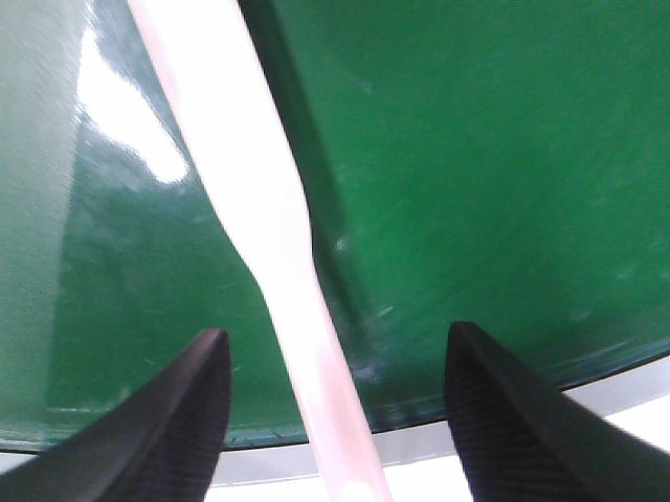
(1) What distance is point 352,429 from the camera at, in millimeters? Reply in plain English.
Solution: It's roughly 211 millimeters from the lens.
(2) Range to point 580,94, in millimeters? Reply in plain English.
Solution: The depth is 250 millimeters.
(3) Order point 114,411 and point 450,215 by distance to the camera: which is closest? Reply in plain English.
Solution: Looks like point 114,411.
